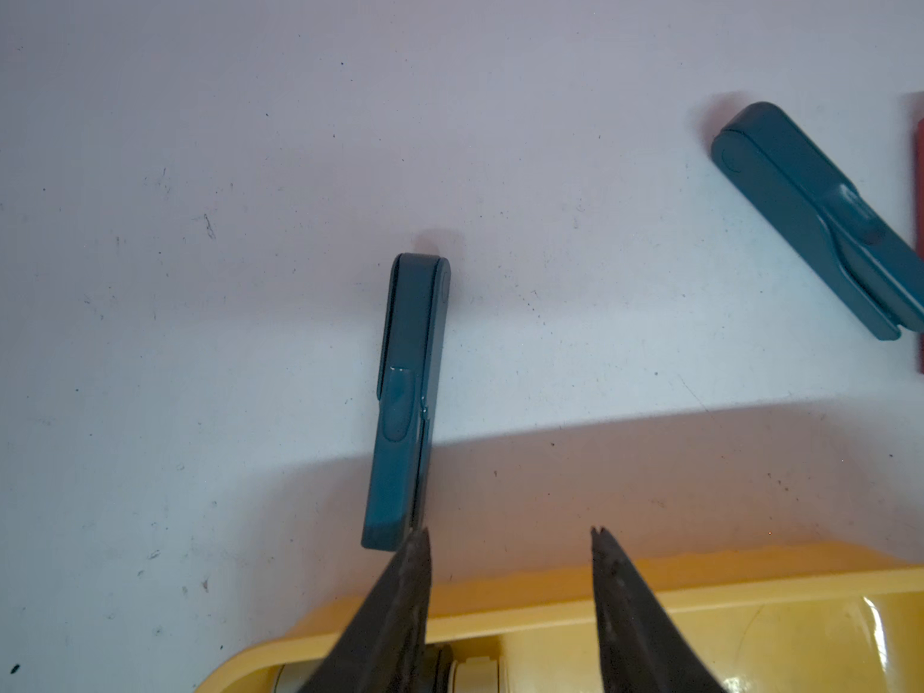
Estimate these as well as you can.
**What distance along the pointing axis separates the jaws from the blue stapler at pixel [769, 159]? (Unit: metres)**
0.161 metres

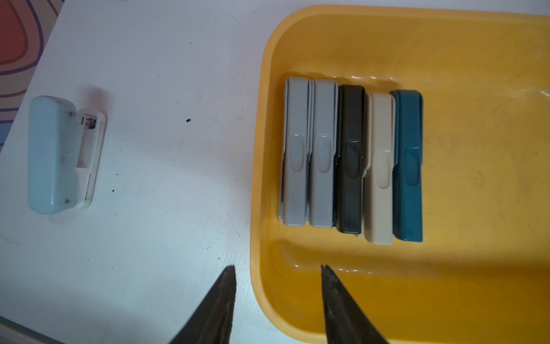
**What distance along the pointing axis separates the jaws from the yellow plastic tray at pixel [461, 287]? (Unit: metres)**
0.064 metres

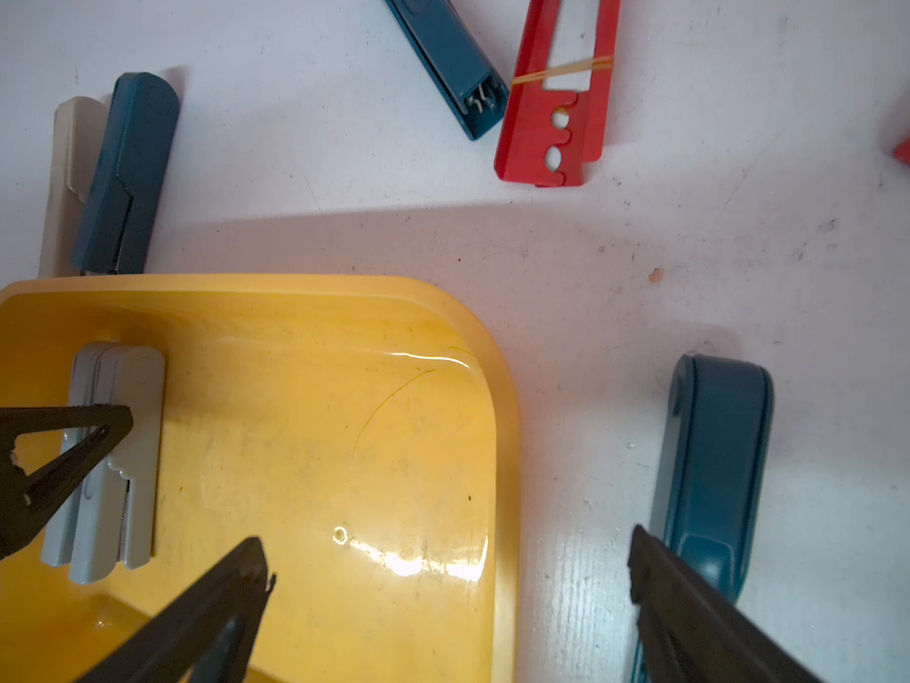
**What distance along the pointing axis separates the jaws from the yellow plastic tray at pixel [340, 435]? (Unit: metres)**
0.115 metres

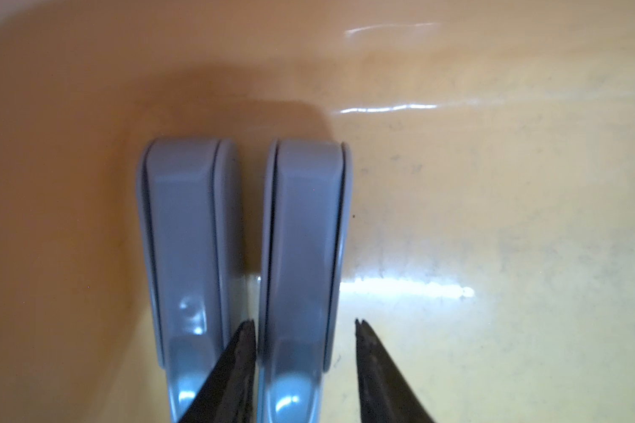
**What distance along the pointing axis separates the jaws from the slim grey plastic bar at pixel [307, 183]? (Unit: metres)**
0.015 metres

